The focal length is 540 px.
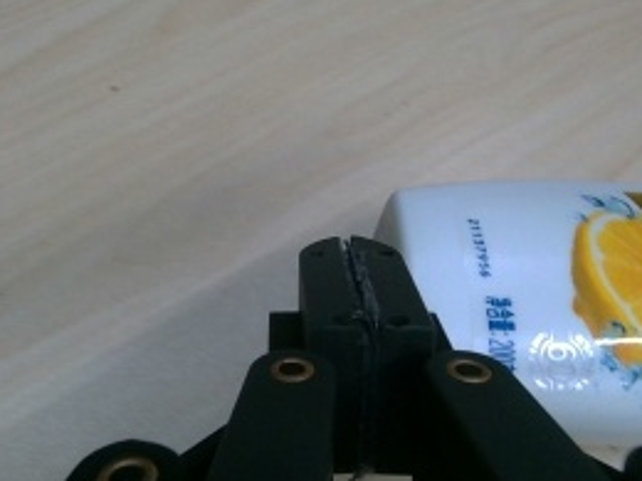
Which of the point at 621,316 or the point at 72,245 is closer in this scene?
the point at 621,316

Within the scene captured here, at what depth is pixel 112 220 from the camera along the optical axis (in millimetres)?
137

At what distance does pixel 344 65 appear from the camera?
0.567ft

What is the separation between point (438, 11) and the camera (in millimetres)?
191

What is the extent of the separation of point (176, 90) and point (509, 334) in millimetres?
116

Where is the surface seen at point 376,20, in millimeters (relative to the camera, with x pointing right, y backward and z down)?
(19, -185, -75)

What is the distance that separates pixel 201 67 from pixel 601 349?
13.3 cm

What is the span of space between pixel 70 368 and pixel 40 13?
0.12m

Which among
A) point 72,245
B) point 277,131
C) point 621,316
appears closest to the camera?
point 621,316

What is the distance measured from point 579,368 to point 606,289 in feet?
0.06

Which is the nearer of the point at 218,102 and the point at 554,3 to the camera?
the point at 218,102

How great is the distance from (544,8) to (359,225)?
12.0 centimetres

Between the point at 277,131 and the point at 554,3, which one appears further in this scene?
the point at 554,3

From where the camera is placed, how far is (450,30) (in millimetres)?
187

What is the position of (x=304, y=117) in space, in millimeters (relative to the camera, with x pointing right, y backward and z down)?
(-5, -161, -37)

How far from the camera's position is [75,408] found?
114 mm

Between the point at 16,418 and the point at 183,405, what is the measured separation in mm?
36

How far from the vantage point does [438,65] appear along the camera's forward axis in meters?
0.18

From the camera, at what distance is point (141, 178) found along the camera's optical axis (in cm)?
14.4

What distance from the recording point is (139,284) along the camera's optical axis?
0.13 meters

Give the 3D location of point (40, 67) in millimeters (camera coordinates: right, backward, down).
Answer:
(-85, -158, -52)

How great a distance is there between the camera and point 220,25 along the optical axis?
0.17m

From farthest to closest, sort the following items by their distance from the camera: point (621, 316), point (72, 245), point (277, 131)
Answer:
point (277, 131) > point (72, 245) > point (621, 316)
